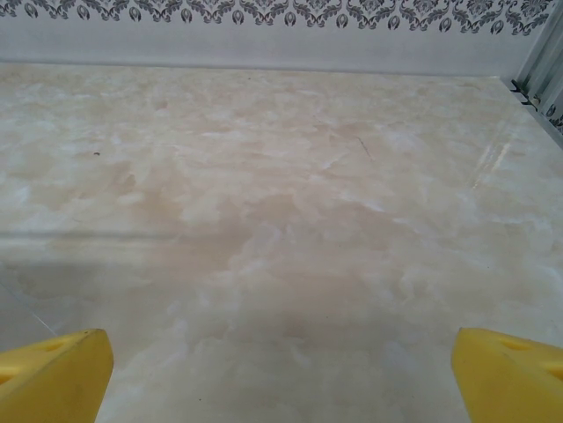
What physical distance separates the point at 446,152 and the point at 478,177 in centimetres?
3.6

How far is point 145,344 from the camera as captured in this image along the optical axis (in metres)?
0.178

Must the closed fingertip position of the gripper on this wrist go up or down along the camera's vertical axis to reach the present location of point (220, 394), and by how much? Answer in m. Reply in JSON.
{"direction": "down", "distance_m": 0.049}

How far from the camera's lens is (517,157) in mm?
297

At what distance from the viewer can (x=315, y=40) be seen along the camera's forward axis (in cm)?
40.5

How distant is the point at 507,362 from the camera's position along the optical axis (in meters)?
0.073

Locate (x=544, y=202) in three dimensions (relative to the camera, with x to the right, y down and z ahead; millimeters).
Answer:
(199, -10, 259)

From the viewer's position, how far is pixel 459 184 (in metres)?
0.270

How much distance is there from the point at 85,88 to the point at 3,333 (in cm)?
26.8

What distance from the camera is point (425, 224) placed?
241 millimetres

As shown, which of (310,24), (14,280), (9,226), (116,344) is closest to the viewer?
(116,344)

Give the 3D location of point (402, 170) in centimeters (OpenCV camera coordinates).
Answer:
(9.8, -3.6, 28.0)

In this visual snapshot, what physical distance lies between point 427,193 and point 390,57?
9.11 inches

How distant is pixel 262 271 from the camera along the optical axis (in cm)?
21.0

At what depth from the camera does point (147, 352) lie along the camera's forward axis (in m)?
0.175

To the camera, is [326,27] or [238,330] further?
[326,27]

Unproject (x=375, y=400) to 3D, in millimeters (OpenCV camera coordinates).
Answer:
(44, 88, 163)

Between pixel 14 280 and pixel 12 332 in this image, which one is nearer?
pixel 12 332

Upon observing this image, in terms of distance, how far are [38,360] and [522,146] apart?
0.369 m

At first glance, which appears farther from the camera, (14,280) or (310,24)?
(310,24)

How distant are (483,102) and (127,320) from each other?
38.3 centimetres

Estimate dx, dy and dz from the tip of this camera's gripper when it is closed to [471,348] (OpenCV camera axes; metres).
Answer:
(0.047, -0.002, -0.008)

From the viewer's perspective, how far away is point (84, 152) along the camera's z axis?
0.931ft

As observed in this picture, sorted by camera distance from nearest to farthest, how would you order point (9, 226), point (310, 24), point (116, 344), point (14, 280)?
point (116, 344) < point (14, 280) < point (9, 226) < point (310, 24)

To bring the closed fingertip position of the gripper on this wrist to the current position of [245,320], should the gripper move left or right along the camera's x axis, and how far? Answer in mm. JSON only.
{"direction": "left", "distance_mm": 20}

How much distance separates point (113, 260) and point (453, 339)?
0.202m

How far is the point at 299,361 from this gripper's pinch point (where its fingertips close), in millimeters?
90
